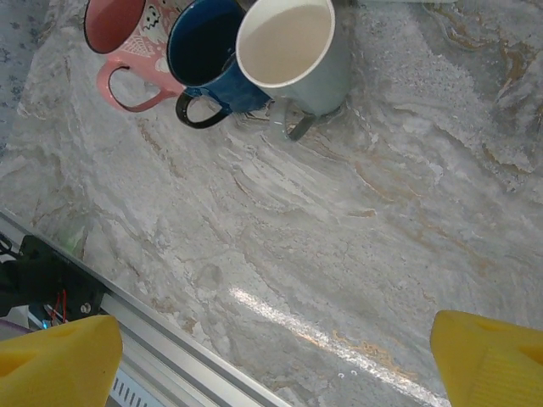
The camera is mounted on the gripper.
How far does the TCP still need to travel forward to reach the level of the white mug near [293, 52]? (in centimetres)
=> 24.1cm
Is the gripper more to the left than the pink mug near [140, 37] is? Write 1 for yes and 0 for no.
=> 0
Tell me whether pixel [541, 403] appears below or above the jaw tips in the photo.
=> below
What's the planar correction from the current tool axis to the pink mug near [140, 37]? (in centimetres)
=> 12.2cm left and 8.2cm up
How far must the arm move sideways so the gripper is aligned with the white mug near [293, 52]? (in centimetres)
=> 1.7cm right
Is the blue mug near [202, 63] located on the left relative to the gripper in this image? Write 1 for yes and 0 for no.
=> 1
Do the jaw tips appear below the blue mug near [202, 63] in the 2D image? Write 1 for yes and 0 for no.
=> 1
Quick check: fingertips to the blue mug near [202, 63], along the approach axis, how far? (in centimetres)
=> 32.0cm
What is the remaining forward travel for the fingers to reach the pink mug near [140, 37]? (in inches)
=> 10.6in
